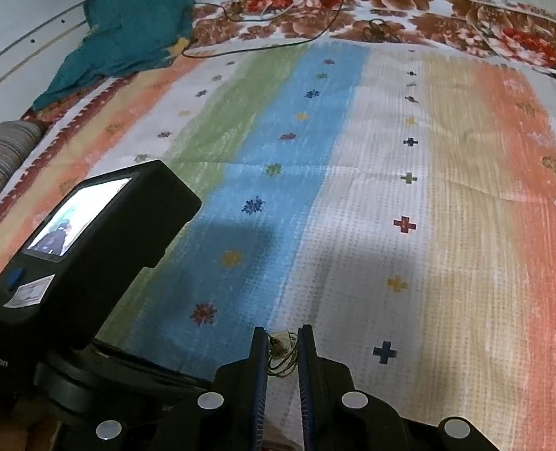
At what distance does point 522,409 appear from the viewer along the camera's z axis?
15.1 cm

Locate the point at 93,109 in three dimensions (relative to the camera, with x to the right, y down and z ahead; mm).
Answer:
(-401, -264, 608)

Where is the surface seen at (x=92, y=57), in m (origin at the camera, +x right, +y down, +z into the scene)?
(-0.497, -0.468, 0.704)

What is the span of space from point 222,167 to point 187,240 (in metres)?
0.10

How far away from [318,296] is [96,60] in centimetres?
85.7

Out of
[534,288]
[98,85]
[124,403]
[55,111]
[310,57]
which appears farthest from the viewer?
[98,85]

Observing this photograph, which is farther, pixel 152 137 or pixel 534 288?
pixel 152 137

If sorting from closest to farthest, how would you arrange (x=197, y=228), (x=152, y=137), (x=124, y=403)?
(x=124, y=403), (x=197, y=228), (x=152, y=137)

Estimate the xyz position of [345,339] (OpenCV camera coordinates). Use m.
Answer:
(0.047, 0.079, 0.215)

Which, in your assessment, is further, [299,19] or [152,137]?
[299,19]

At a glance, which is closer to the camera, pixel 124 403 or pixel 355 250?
pixel 124 403

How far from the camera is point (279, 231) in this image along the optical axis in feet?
0.95

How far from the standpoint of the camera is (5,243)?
37.1 centimetres

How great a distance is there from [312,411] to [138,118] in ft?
1.79

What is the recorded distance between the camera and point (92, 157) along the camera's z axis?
17.90 inches

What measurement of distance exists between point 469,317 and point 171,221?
210mm

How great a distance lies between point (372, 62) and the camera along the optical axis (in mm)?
502

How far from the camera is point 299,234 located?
0.929 feet

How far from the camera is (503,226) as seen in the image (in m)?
0.25

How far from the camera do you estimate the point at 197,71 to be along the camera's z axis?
589 millimetres

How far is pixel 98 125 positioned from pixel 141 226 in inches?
21.52

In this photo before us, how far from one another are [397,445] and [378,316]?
0.17m

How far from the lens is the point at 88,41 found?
0.71m
